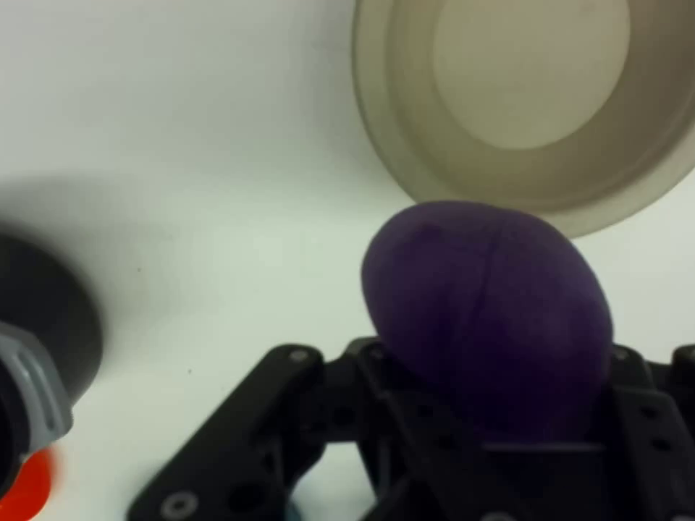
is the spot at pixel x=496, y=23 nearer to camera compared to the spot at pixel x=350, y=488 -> yes
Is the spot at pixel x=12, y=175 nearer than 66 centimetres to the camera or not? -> yes
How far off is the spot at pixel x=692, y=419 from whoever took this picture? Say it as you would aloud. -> ten centimetres
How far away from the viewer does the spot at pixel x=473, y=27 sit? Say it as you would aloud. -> twenty-four centimetres
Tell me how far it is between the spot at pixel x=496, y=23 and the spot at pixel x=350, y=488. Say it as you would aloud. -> twenty-seven centimetres
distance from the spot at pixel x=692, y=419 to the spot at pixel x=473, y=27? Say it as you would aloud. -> nineteen centimetres
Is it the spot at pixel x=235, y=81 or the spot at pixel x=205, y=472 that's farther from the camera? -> the spot at pixel x=235, y=81
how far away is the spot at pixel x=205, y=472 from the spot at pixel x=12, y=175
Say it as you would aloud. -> twenty-five centimetres
